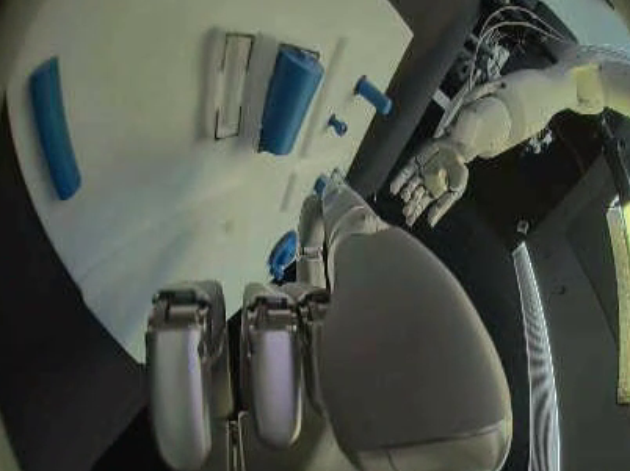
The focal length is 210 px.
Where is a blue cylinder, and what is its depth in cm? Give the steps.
Location: (365, 89)
Edge pixels: (357, 82), (390, 112)
Size in the image = sqrt((390 - 357)^2 + (112 - 82)^2) = 45 px
Actual size ≈ 4.6 cm
Distance from the camera = focal length * actual size / size in the image = 210 * 4.6 / 45 = 21.5 cm
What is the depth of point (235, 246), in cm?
22.3
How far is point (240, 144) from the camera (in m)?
0.148
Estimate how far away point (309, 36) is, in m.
0.129
